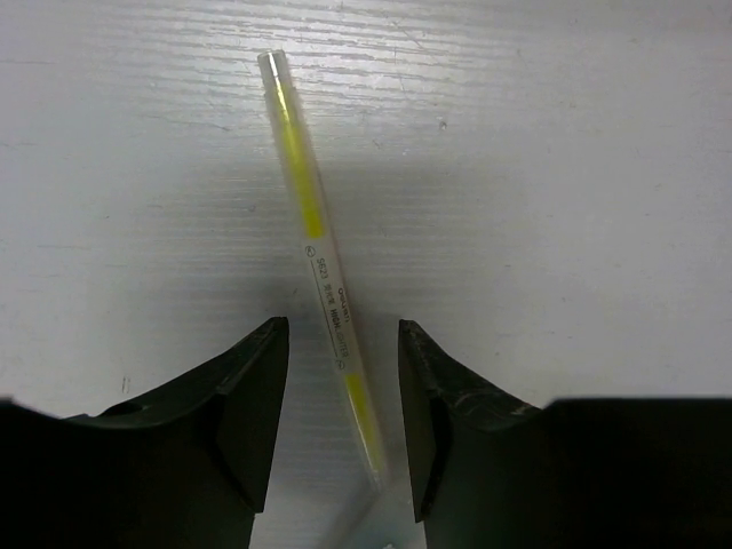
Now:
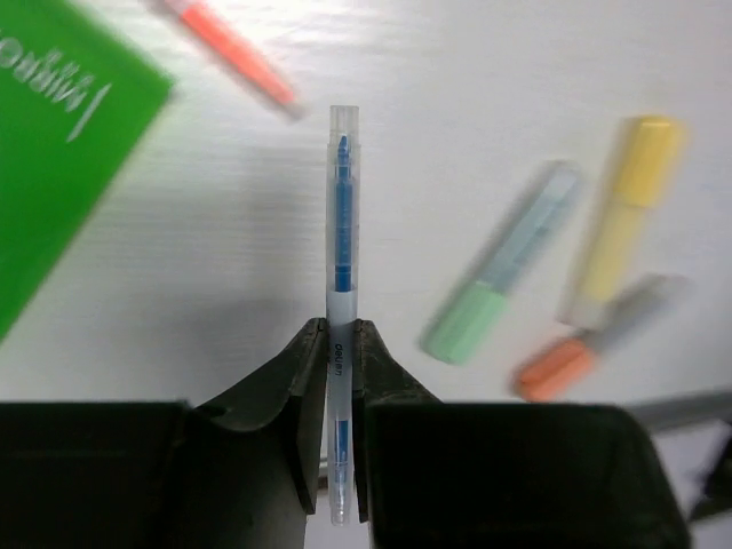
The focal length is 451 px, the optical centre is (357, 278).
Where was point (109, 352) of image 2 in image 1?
out of view
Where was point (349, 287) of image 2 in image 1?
moved
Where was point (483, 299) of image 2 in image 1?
out of view
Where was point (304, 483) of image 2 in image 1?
on the gripper
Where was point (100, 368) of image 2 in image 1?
out of view
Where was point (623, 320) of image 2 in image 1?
out of view
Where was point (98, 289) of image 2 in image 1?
out of view
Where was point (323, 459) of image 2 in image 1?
on the gripper
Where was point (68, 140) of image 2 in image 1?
out of view
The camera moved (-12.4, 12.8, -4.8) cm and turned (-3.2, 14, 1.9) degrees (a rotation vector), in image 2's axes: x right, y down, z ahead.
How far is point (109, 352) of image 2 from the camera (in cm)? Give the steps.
In image 1: out of view, so can't triangulate
Estimated depth ≈ 19.0 cm
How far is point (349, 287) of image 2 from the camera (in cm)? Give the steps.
In image 1: it moved, so can't triangulate
Estimated depth ≈ 13.7 cm
